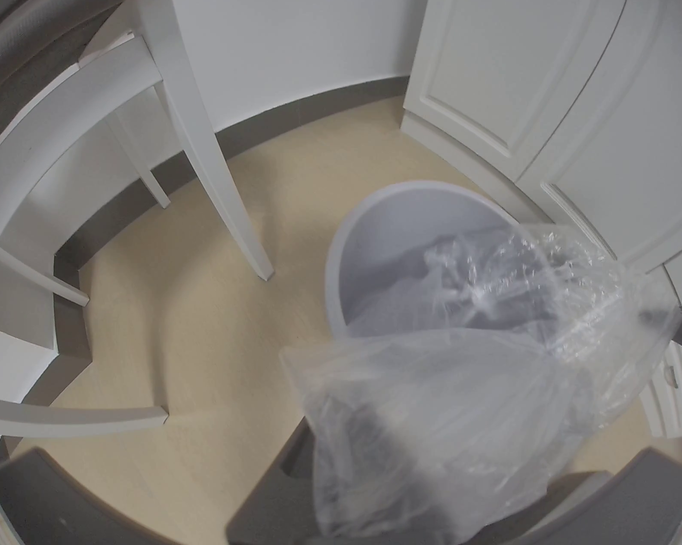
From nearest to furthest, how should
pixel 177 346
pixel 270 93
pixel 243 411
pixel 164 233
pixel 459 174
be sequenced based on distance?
pixel 243 411, pixel 177 346, pixel 164 233, pixel 270 93, pixel 459 174

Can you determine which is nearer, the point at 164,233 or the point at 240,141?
the point at 164,233

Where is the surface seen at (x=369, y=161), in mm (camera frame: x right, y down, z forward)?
(79, -308, 580)

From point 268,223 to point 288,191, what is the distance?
103 millimetres

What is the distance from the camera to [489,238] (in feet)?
0.648

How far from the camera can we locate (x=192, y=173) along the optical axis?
1.664ft

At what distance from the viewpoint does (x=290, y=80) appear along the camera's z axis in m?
0.496

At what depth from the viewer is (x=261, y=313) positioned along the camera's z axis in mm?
384

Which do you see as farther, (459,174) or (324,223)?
(459,174)

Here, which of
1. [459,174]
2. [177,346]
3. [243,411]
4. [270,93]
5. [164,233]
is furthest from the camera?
[459,174]

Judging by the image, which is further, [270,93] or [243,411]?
[270,93]

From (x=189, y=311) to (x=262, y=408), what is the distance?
0.228 meters

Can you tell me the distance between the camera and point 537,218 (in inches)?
18.48

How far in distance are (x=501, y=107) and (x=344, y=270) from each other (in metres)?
0.569

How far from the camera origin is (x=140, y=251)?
1.382 ft

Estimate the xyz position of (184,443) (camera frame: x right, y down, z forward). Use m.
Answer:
(-0.270, 0.293, 0.270)

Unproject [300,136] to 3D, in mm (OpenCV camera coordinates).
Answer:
(-123, -419, 618)

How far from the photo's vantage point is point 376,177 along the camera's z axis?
0.552m

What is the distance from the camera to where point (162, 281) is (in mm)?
395

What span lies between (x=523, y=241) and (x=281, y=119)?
689 millimetres

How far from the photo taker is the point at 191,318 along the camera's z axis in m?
0.368

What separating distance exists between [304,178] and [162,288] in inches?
16.49

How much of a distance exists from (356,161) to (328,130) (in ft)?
0.610
